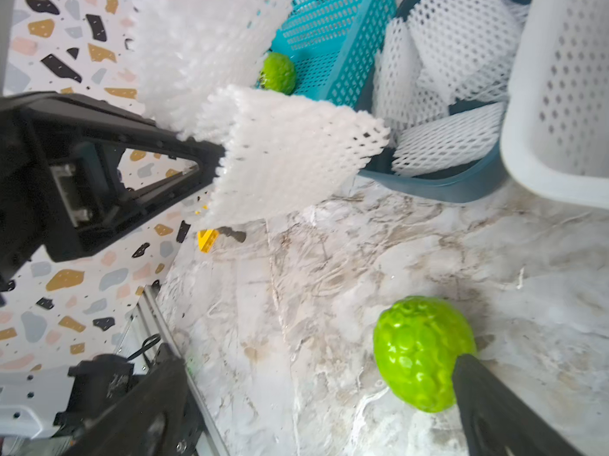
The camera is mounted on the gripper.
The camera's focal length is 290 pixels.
tool tip to the fruit at (423, 333), distance please
(in inches) A rough figure will do.
5

